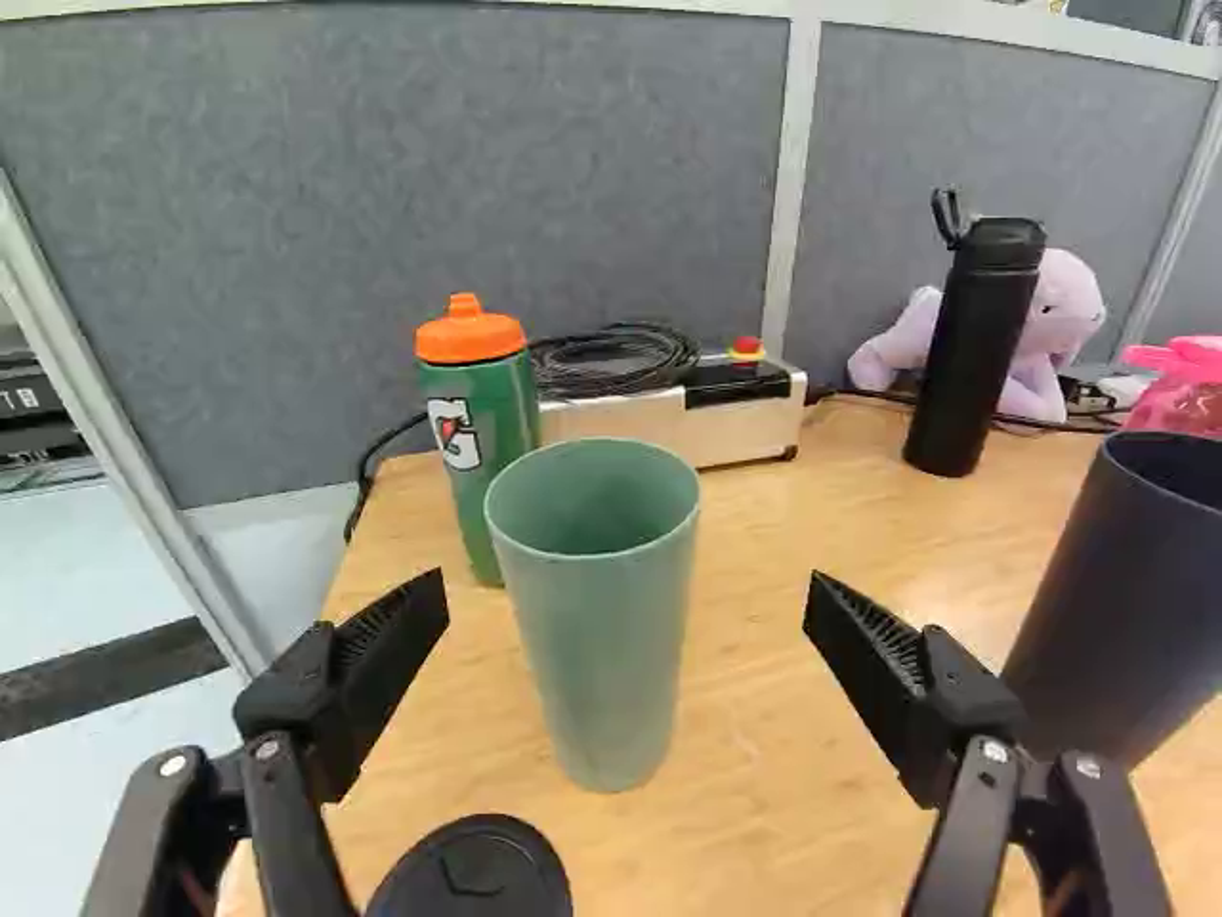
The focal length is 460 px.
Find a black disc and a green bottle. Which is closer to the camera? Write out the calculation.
Black disc: pixel (485, 864), depth ≈ 21.3 cm
Green bottle: pixel (478, 381), depth ≈ 29.1 cm
Depths: 21.3 < 29.1
Closer: black disc
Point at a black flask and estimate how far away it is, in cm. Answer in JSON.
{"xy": [999, 249], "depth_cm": 39.7}
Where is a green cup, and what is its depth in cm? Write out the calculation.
Location: (592, 516)
Edge pixels: (591, 440), (591, 788)
Apparent size = 788 - 440 = 348 px
True size ≈ 17.9 cm
Distance = focal length * true size / apparent size = 460 * 17.9 / 348 = 23.7 cm
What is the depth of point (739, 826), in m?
0.23
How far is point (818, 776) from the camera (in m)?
0.24
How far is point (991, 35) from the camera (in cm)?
57.9
